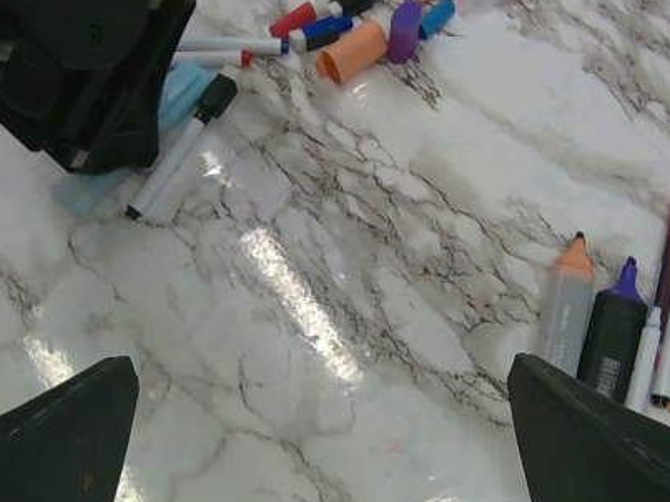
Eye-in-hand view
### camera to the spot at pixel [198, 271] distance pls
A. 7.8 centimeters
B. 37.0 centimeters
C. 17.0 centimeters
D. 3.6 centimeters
B. 37.0 centimeters

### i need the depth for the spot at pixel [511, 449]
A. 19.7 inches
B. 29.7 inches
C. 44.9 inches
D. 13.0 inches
D. 13.0 inches

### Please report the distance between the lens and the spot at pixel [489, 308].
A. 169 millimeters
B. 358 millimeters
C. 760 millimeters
B. 358 millimeters

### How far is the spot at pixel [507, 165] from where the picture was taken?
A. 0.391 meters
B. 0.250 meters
A. 0.391 meters

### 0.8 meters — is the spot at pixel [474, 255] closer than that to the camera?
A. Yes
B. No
A. Yes

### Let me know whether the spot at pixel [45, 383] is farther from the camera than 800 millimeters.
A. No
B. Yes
A. No

